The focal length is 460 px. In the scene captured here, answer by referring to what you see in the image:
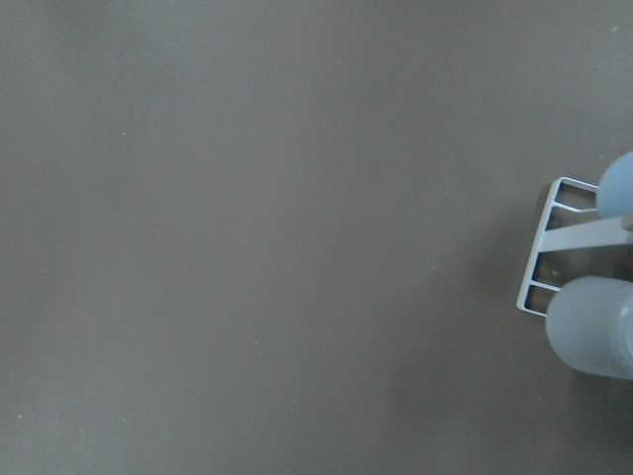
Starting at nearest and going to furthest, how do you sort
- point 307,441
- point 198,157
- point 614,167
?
point 614,167 → point 307,441 → point 198,157

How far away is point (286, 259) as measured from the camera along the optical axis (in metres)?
0.45

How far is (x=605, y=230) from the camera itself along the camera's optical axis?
327 mm

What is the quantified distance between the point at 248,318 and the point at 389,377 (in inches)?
5.76

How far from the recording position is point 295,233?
1.494ft

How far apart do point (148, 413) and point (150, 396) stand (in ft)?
0.05

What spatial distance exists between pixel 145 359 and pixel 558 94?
1.581ft

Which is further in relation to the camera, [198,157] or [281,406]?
[198,157]

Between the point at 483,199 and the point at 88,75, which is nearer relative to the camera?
the point at 483,199

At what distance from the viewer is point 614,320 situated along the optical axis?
0.29 meters

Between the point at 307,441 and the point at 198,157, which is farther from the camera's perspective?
the point at 198,157

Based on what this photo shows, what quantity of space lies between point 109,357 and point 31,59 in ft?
1.08

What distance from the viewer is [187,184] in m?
0.47

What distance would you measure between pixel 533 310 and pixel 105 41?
20.22 inches

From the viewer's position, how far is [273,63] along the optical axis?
47.3 cm

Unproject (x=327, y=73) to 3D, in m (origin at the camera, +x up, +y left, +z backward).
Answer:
(0.169, -0.011, -0.468)

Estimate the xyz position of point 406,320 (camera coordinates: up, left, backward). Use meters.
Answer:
(-0.076, -0.086, -0.440)

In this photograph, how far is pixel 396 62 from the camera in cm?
46.4

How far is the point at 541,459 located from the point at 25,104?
0.62 meters

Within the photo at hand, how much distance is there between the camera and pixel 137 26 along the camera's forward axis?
1.599 feet

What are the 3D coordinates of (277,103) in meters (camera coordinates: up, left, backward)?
(0.139, 0.040, -0.469)

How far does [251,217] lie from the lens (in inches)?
18.10

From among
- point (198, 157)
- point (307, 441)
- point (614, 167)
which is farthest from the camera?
point (198, 157)
